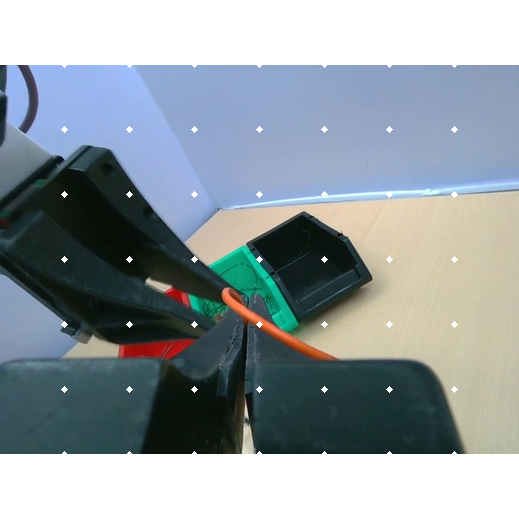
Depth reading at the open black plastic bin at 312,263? ~56.0 cm.
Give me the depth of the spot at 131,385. ~3.2 cm.
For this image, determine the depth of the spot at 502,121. ~47.8 cm.
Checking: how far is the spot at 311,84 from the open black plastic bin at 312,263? ~33.8 cm.
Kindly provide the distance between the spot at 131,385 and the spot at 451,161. ~65.4 cm.
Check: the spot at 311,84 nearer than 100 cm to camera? Yes.
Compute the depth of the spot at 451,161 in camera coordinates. ~55.4 cm.
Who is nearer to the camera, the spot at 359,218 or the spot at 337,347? The spot at 337,347.
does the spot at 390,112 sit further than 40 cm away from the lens Yes.
